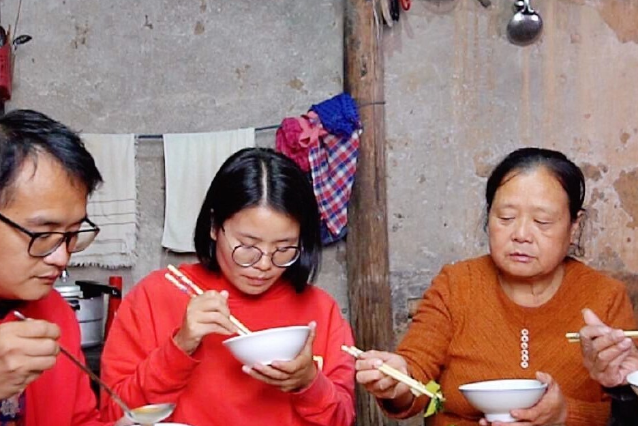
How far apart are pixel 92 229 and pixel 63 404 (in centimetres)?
45

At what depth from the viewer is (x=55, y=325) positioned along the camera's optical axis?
1.53 metres

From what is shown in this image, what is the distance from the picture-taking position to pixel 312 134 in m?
4.07

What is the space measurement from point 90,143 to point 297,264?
82.6 inches

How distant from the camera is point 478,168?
435 cm

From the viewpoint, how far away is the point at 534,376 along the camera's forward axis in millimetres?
2456

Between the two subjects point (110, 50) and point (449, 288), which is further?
point (110, 50)

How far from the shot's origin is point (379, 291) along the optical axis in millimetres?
4098

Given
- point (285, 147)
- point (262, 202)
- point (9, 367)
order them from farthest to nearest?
1. point (285, 147)
2. point (262, 202)
3. point (9, 367)

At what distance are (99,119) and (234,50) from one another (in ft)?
2.52

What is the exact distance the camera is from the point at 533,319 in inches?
100

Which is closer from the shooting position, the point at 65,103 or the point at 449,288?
the point at 449,288

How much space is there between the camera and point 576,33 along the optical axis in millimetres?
4449

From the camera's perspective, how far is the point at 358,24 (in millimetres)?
4159

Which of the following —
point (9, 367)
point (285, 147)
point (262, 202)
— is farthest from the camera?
point (285, 147)

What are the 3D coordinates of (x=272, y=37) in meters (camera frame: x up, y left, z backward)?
(0.92, 0.24, -4.32)

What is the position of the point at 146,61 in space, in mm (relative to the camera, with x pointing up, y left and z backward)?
(773, 875, -4275)

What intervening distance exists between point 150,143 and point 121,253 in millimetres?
581

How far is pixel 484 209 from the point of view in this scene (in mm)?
4348

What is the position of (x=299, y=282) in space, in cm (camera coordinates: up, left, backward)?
(-21, 6, -249)

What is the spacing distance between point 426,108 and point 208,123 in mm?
1144

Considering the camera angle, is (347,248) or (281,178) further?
(347,248)

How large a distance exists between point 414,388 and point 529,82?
9.10 feet
